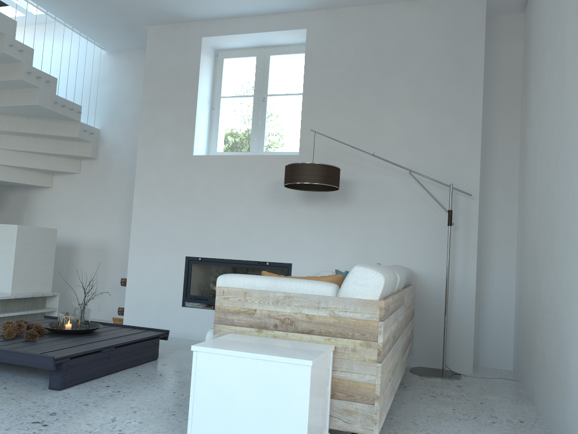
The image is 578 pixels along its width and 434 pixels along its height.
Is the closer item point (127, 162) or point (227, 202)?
point (227, 202)

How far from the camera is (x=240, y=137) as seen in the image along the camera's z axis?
527 cm

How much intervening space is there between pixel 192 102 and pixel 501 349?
12.4 feet

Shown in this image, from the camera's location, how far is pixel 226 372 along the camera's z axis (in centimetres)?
194

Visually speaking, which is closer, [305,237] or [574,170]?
[574,170]

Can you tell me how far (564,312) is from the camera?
2.56 metres

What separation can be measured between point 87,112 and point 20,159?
0.95 metres

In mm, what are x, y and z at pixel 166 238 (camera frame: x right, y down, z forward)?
(-1246, 156, 5081)

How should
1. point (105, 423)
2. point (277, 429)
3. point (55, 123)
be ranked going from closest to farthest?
point (277, 429), point (105, 423), point (55, 123)

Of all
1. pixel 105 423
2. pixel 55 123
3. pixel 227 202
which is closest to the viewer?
pixel 105 423

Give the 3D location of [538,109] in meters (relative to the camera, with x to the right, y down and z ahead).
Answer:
(1.79, -0.82, 3.60)

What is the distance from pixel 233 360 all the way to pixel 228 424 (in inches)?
9.6

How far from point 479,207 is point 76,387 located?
3.58 meters

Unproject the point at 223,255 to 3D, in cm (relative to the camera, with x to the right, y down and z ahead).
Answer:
(-64, 31, 487)

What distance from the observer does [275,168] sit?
479 cm

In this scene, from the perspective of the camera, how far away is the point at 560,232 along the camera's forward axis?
2.73 m

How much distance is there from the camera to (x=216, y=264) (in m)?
4.90

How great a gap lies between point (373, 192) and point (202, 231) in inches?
68.0

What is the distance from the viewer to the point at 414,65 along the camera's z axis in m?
4.47

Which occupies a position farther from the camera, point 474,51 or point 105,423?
point 474,51

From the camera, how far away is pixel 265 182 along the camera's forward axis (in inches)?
189

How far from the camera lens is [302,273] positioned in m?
4.62

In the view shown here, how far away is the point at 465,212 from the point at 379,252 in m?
0.80
